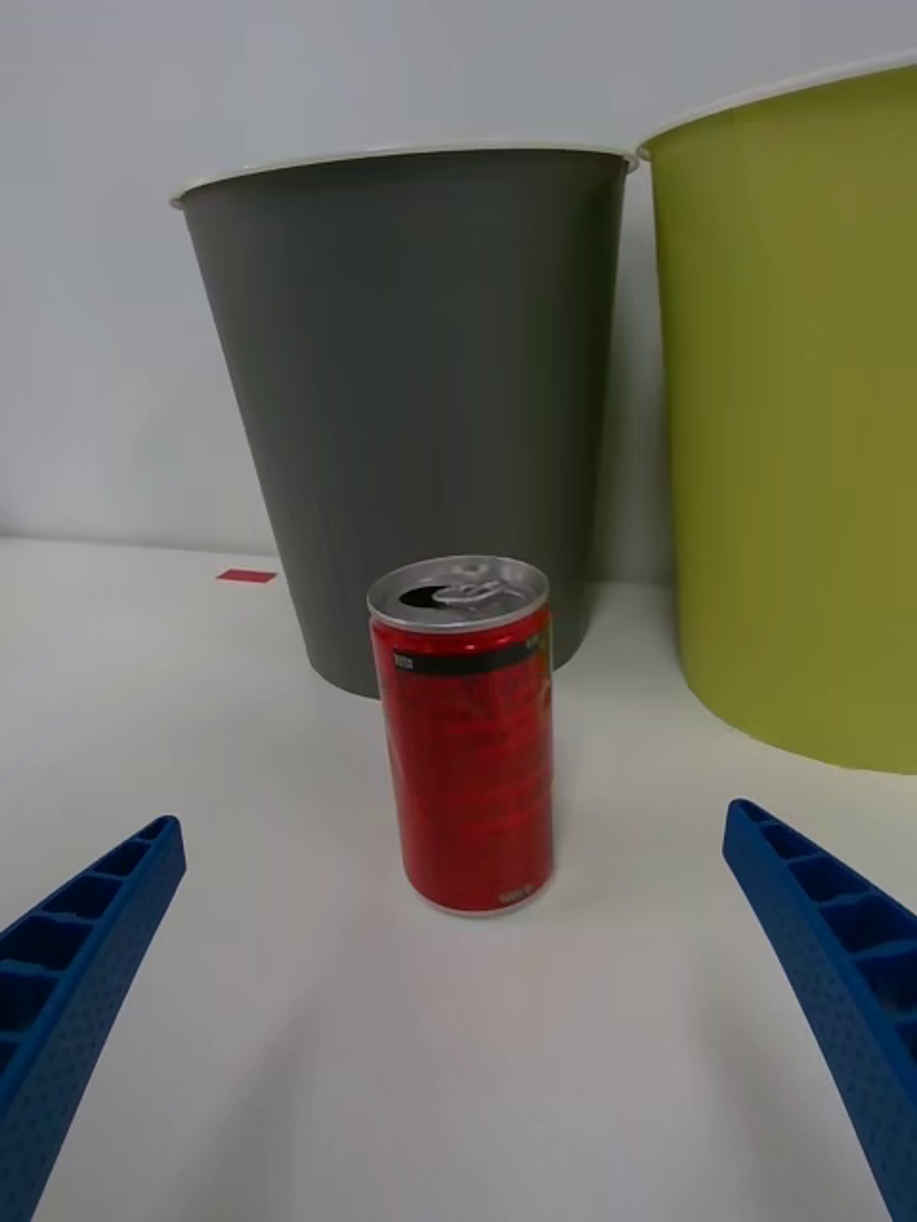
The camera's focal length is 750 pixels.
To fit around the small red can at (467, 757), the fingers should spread 4.8cm.
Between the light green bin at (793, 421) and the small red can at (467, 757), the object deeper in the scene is the light green bin.
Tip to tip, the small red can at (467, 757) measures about 11.3cm.
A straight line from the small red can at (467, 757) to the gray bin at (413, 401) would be 14.9cm long.
